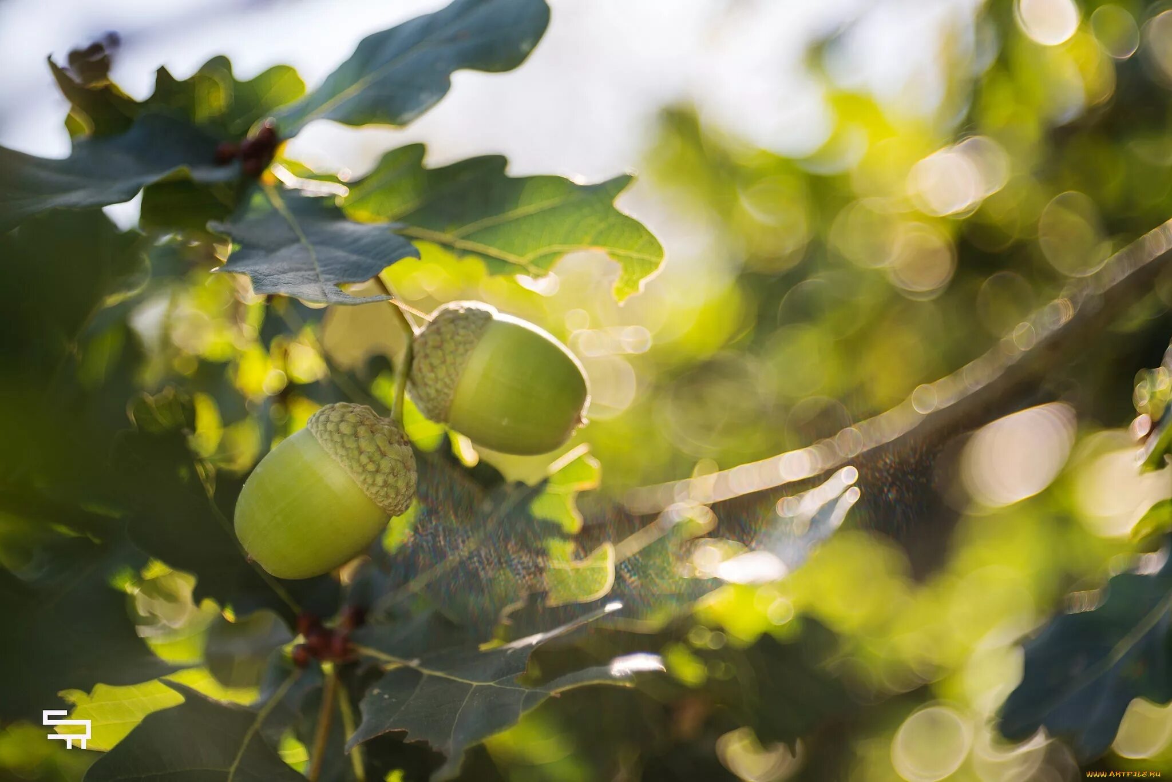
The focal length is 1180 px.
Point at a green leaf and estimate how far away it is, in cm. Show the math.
Pixel: (505, 215)
Opposite edges: (355, 184), (662, 247)
Size in the image = √((662 − 355)² + (247 − 184)²) = 313 px
Actual size ≈ 4.2 cm
Distance = focal length × actual size ÷ size in the image = 1180 × 4.2 ÷ 313 = 15.8 cm
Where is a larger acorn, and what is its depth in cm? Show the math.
Pixel: (325, 491)
Opposite edges: (252, 557), (398, 428)
Size in the image = √((398 − 252)² + (557 − 428)²) = 195 px
Actual size ≈ 2.5 cm
Distance = focal length × actual size ÷ size in the image = 1180 × 2.5 ÷ 195 = 15.1 cm
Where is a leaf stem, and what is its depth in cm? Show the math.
Pixel: (403, 356)
Opposite edges: (381, 274), (402, 427)
Size in the image = √((402 − 381)² + (427 − 274)²) = 154 px
Actual size ≈ 2.1 cm
Distance = focal length × actual size ÷ size in the image = 1180 × 2.1 ÷ 154 = 16.1 cm
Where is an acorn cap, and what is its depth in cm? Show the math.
Pixel: (446, 354)
Opposite edges: (421, 412), (469, 301)
Size in the image = √((469 − 421)² + (412 − 301)²) = 121 px
Actual size ≈ 1.7 cm
Distance = focal length × actual size ÷ size in the image = 1180 × 1.7 ÷ 121 = 16.6 cm
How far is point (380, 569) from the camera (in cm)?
18.8
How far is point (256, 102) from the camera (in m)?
0.174
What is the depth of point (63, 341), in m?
0.182
